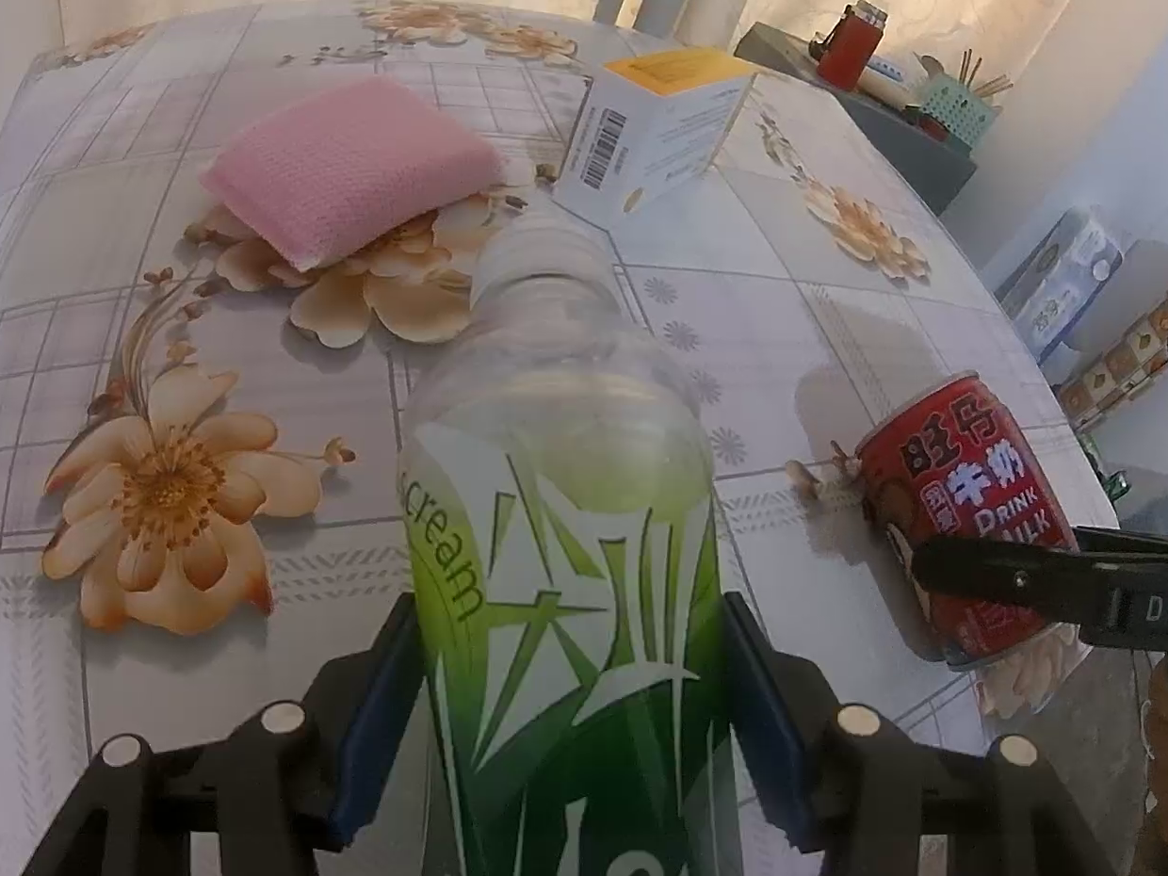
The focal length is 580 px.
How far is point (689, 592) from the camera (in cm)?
9.3
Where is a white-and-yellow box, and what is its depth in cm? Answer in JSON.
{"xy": [661, 125], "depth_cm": 19.5}
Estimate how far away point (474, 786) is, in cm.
7.6
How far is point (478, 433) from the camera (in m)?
0.093
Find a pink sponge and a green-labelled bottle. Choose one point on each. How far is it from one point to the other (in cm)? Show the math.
Pink sponge: at (350, 177), depth ~ 17.4 cm
Green-labelled bottle: at (562, 549), depth ~ 8.6 cm
Gap across the image ~ 13.5 cm
Depth gap = 17.4 - 8.6 = 8.8 cm
Total distance = sqrt(gap across the image**2 + depth gap**2) = sqrt(13.5**2 + 8.8**2) = 16.1 cm
